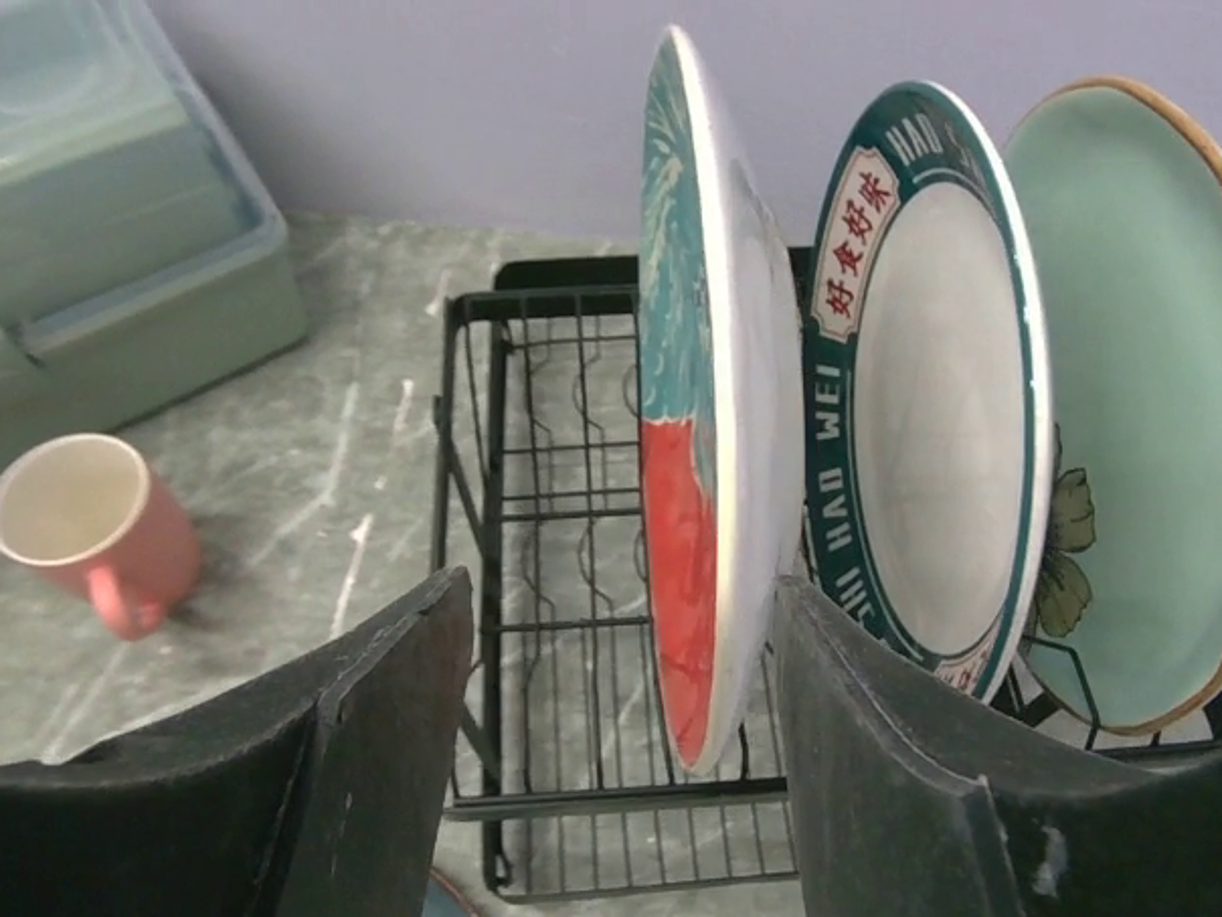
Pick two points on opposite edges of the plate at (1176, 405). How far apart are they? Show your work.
True size ≈ 16.8 cm
Edges: (1143, 86), (1169, 721)
Size in the image = √((1169 − 1143)² + (721 − 86)²) = 636 px
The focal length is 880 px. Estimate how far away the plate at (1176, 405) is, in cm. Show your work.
Distance = focal length × true size ÷ size in the image = 880 × 16.8 ÷ 636 = 23.2 cm
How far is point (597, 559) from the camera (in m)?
0.575
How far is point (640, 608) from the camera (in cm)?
56.1
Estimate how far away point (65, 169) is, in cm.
46.7
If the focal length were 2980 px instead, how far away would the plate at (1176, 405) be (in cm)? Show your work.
Distance = focal length × true size ÷ size in the image = 2980 × 16.8 ÷ 636 = 78.7 cm
